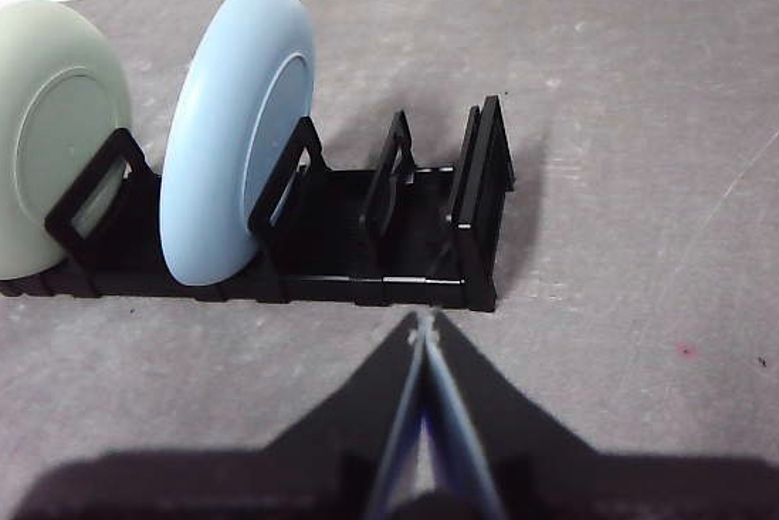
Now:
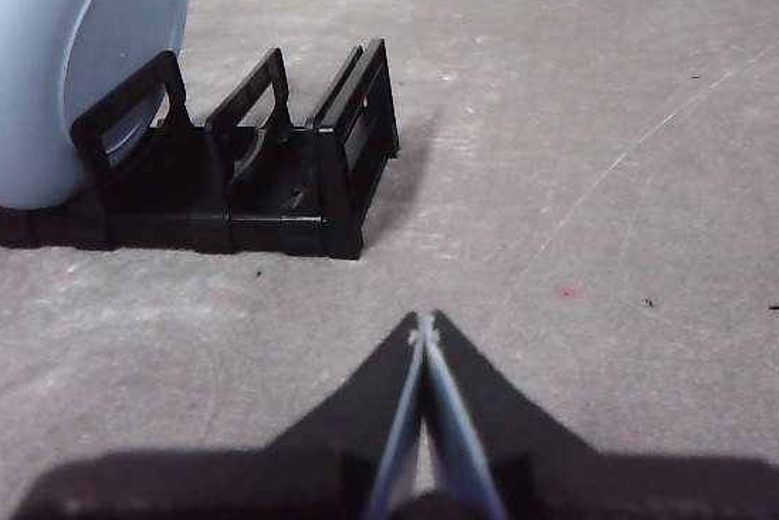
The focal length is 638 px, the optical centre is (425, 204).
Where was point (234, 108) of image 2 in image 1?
[377, 191]
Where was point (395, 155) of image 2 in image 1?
[511, 188]
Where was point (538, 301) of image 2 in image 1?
[660, 360]
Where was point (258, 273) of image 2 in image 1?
hidden
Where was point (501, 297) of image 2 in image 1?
[626, 355]
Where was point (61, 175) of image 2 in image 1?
[242, 253]
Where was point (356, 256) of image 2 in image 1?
[492, 309]
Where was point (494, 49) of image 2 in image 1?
[595, 40]
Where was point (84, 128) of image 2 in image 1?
[258, 218]
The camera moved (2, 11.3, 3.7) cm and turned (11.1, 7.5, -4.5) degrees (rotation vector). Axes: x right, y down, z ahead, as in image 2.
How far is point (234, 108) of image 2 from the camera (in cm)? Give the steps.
Same point in image 1: (377, 191)
Lens distortion: small
Corrected for the turn = (377, 191) rotated by (-11.1, -7.5, 4.5) degrees = (286, 309)
Shift in y = 309 − 108 = 201 px
Pixels from centre = 309 − 204 = 105 px
Depth = (focal length × move down − pixels from centre × move ahead) / shift = (638 × 11.3 − 105 × 3.7) / 201 = (7209.4 − 388.5) / 201 = 6820.9 / 201 = 33.9 cm
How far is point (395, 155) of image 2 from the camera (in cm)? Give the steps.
Same point in image 1: (511, 188)
Lens distortion: small
Corrected for the turn = (511, 188) rotated by (-11.1, -7.5, 4.5) degrees = (424, 316)
Shift in y = 316 − 155 = 161 px
Pixels from centre = 316 − 204 = 112 px
Depth = (focal length × move down − pixels from centre × move ahead) / shift = (638 × 11.3 − 112 × 3.7) / 161 = (7209.4 − 414.4) / 161 = 6795 / 161 = 42.2 cm
